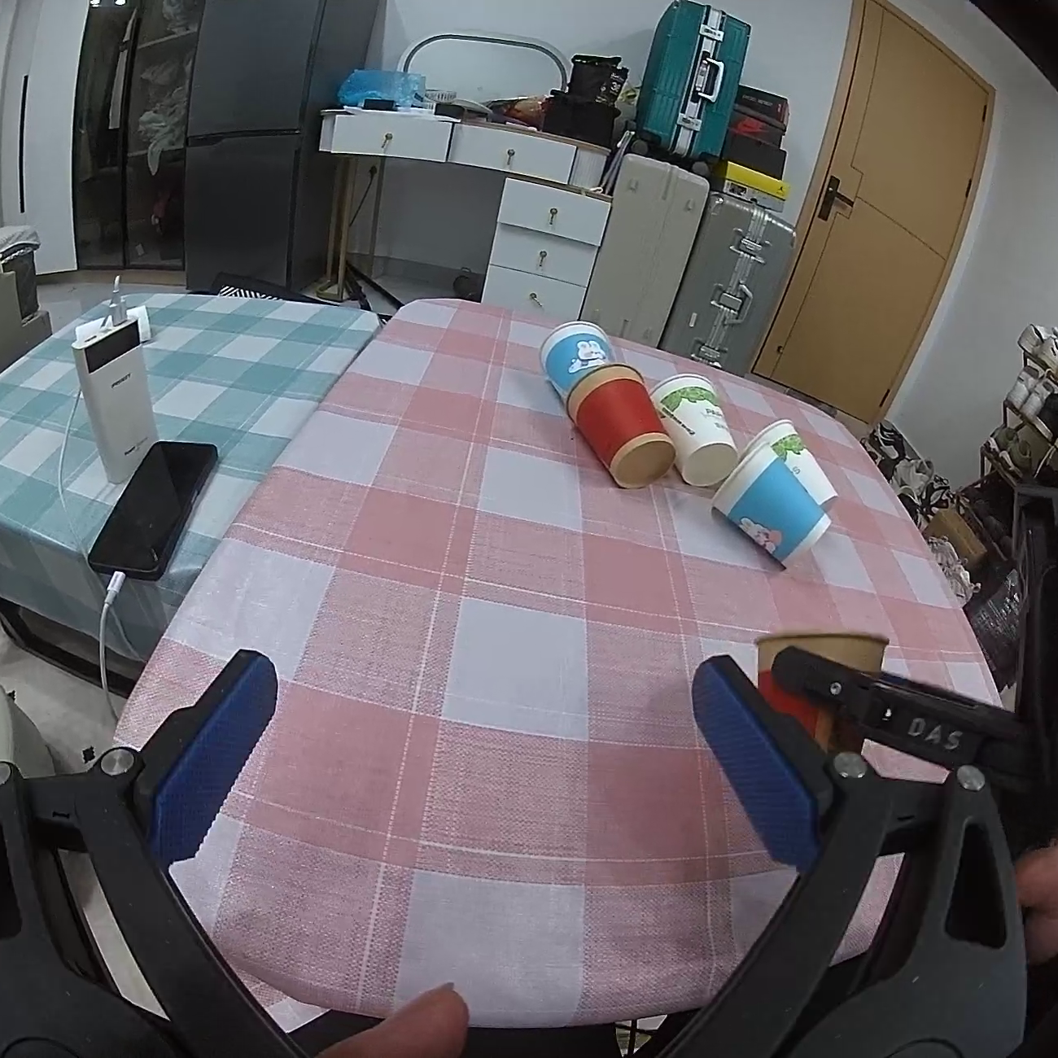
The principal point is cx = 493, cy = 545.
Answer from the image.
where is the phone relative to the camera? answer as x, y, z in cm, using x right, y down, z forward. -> -28.8, 2.4, 34.3
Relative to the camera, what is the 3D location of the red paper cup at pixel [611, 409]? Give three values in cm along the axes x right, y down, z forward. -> 9.8, -8.0, 37.2
